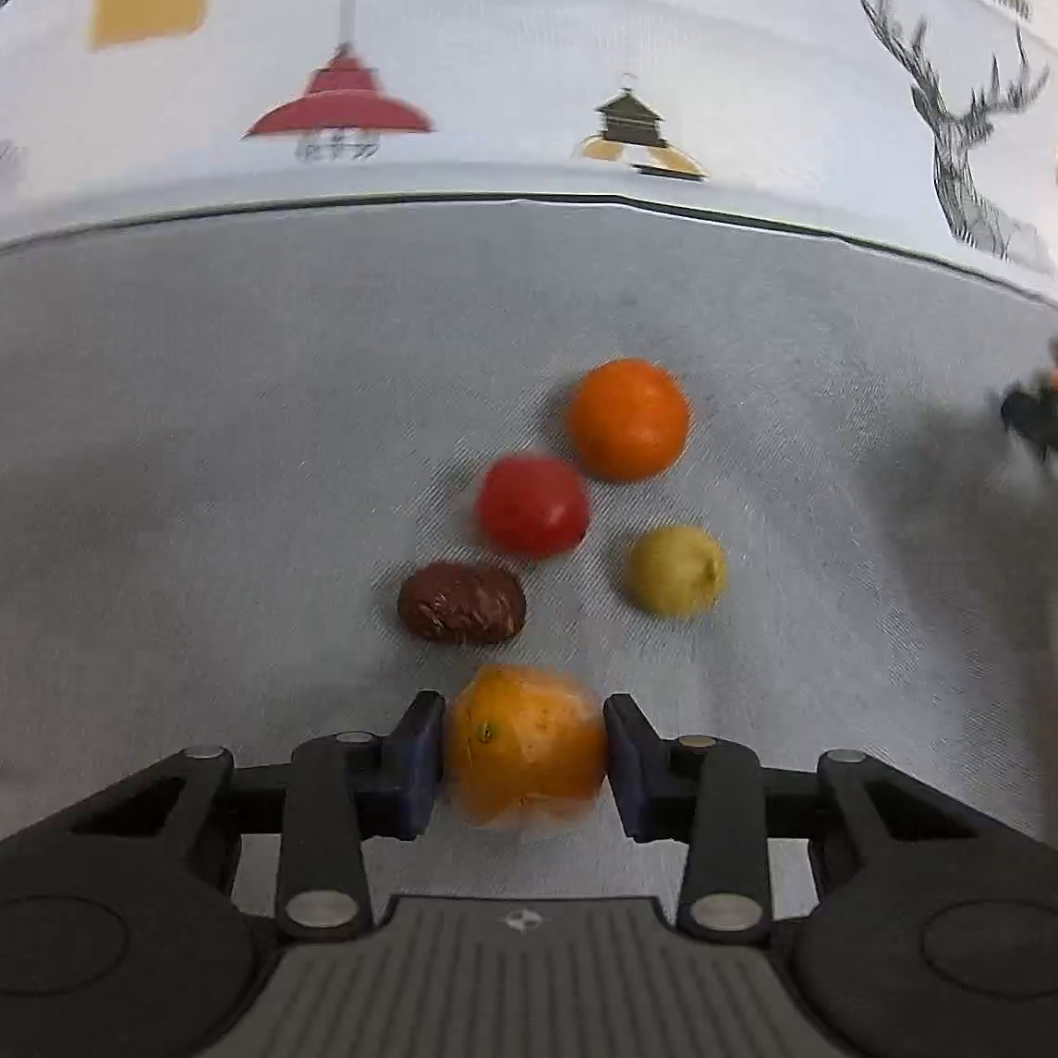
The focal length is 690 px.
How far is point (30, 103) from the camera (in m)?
0.21
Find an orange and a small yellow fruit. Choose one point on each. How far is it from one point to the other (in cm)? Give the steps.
Orange: pixel (628, 415), depth ≈ 18.8 cm
Small yellow fruit: pixel (679, 569), depth ≈ 17.9 cm
Offset across the image ≈ 4.4 cm
Depth offset = 18.8 − 17.9 = 0.9 cm
Total distance = √(offset across the image² + depth offset²) = √(4.4² + 0.9²) = 4.5 cm
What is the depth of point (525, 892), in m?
0.15
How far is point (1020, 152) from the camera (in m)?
0.33
